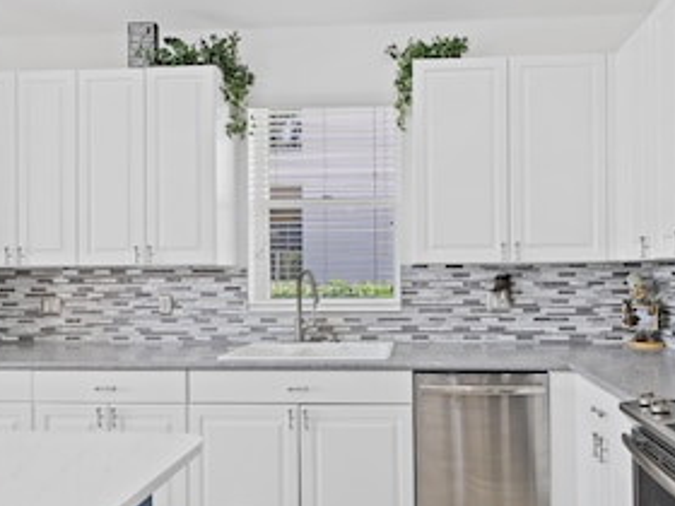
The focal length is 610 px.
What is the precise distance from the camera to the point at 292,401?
2772mm

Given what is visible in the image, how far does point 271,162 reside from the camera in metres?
3.47

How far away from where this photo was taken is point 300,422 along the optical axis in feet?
9.05

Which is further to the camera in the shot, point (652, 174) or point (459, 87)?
point (459, 87)

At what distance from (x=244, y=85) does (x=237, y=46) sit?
0.94ft

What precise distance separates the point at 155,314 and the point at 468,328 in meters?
1.77

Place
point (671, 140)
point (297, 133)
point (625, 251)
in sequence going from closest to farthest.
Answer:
point (671, 140)
point (625, 251)
point (297, 133)

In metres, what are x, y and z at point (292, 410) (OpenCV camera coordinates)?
(-0.19, 0.73, 2.77)

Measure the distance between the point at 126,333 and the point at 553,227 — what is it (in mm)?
2411

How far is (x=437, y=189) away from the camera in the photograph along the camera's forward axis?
2.96 metres

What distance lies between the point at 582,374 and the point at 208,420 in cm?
168

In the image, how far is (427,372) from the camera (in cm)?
266

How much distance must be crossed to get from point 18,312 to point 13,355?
1.76 feet

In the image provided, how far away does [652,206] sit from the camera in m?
2.39

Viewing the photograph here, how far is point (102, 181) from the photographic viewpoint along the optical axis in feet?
10.7

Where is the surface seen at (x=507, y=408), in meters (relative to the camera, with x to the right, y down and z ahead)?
(0.76, 0.69, 2.58)

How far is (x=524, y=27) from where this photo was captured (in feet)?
10.7

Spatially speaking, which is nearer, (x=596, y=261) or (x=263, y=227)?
(x=596, y=261)

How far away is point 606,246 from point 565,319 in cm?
50

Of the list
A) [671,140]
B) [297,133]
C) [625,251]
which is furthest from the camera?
[297,133]

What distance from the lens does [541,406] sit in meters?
2.57

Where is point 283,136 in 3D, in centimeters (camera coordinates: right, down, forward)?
(-28, -65, 346)
